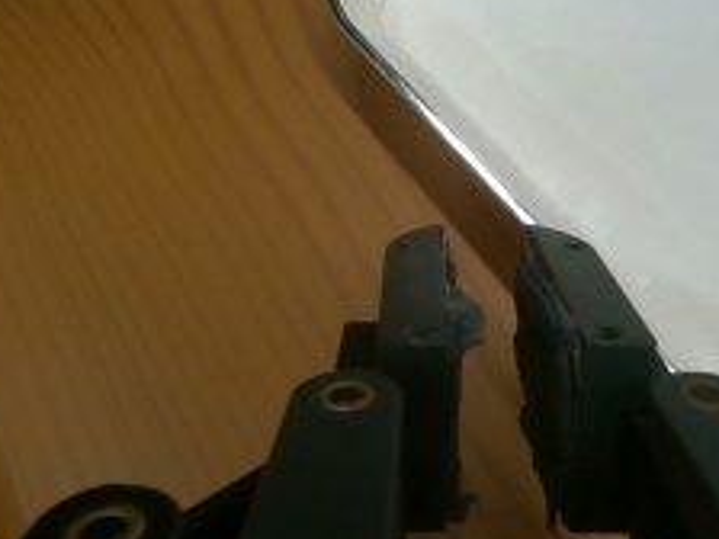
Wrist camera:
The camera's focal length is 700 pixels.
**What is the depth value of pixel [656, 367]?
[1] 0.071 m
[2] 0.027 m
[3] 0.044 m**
1

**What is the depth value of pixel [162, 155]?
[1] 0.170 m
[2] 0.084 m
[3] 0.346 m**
1

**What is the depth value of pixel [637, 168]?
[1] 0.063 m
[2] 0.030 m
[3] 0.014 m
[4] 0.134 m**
4

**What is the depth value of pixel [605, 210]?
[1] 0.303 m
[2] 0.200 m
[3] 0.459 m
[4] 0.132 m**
4

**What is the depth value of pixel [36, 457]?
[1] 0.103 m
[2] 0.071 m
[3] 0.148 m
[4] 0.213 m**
3

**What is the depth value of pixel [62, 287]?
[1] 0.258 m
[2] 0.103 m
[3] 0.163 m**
3

